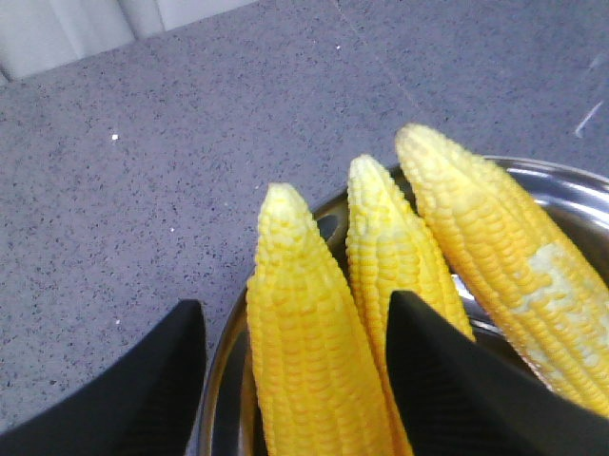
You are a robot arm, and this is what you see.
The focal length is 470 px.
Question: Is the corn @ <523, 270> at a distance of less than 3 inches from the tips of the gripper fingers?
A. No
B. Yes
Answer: A. No

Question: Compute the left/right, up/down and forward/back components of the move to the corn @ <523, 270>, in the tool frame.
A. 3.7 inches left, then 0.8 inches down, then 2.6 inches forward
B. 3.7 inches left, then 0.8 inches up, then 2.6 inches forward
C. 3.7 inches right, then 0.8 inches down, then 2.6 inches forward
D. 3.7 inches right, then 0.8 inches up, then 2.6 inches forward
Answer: C. 3.7 inches right, then 0.8 inches down, then 2.6 inches forward

